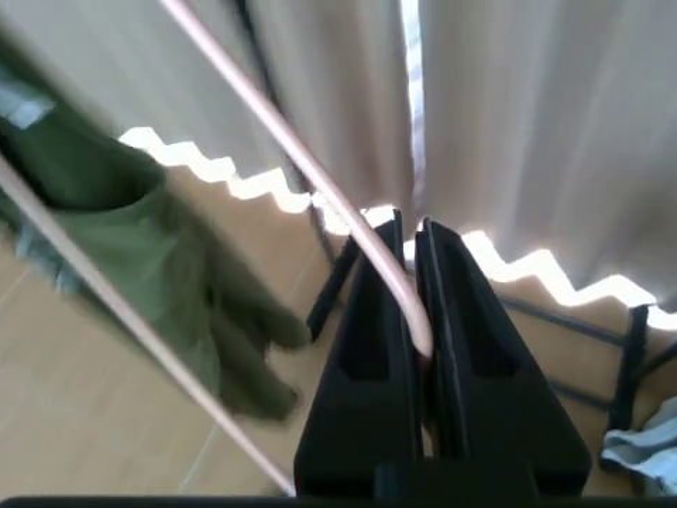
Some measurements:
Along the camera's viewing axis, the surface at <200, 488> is 42.6 inches out.
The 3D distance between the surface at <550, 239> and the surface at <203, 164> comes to 41.1 inches.
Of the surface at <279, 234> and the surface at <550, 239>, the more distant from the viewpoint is the surface at <279, 234>.
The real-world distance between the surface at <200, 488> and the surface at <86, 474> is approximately 12.0 inches.
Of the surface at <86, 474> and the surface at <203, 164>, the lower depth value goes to the surface at <86, 474>.
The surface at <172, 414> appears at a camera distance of 46.4 inches.
